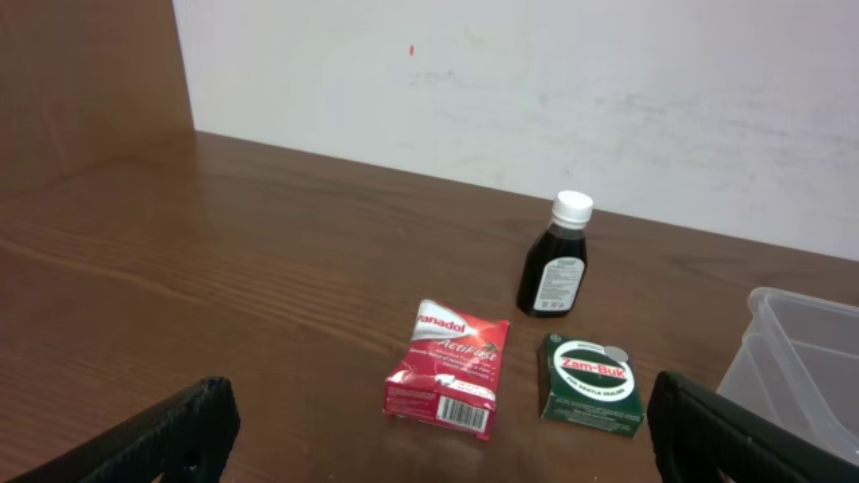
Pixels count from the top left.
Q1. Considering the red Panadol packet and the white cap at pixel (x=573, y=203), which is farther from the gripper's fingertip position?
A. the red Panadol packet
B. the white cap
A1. B.

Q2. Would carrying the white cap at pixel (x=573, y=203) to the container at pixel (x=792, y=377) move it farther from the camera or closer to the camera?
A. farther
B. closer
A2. B.

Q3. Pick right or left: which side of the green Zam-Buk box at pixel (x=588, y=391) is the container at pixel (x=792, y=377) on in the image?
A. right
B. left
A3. A.

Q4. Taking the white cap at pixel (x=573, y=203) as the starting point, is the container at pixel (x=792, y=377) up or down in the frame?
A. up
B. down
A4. B.

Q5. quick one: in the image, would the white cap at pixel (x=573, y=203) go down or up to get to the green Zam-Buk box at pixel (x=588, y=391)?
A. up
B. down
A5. B.

